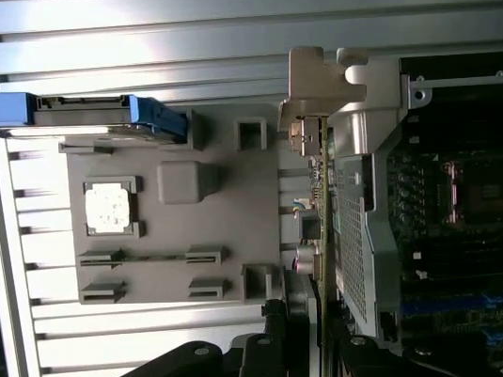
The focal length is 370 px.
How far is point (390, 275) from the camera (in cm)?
23.3
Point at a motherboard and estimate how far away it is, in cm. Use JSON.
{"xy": [485, 174], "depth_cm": 37.8}
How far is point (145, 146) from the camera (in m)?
0.381
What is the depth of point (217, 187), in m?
0.387
